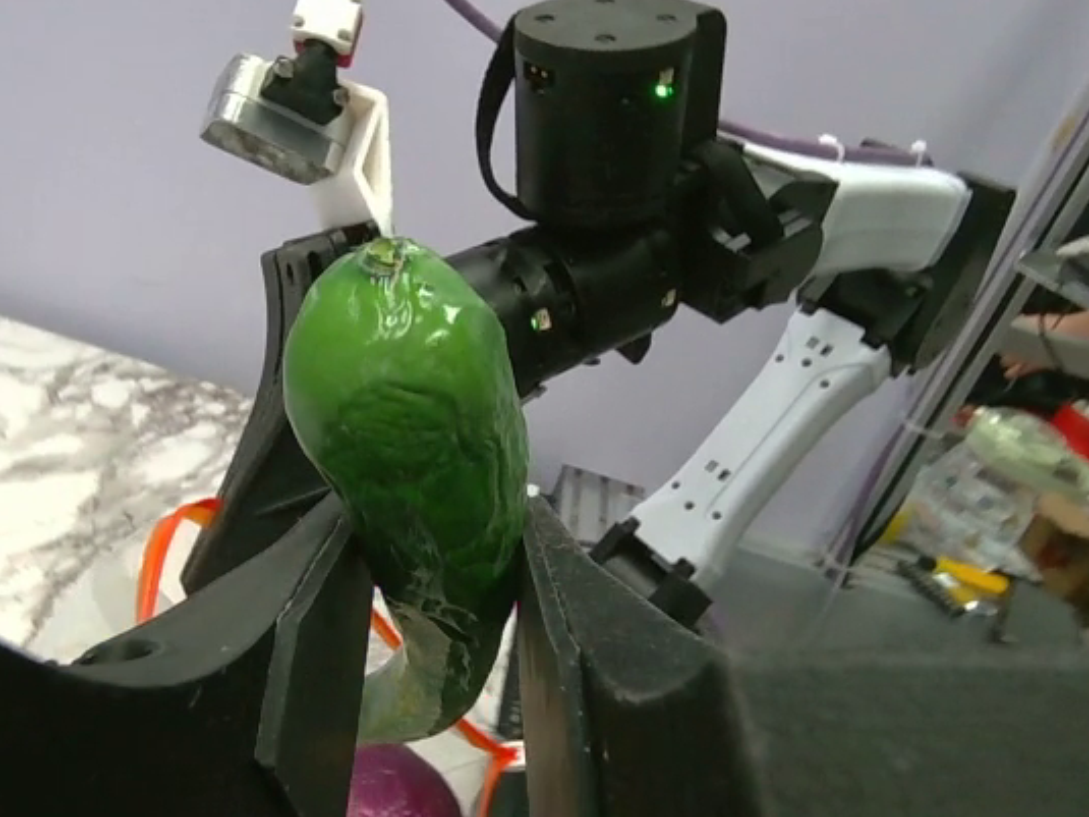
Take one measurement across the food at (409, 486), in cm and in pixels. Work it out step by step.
Actual size ≈ 2.9 cm
Opposite edges: (342, 502), (525, 461)
Size in the image = √((525 − 342)² + (502 − 461)²) = 188 px
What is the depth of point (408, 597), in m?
0.130
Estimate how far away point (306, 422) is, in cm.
11.1
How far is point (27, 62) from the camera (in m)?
0.751
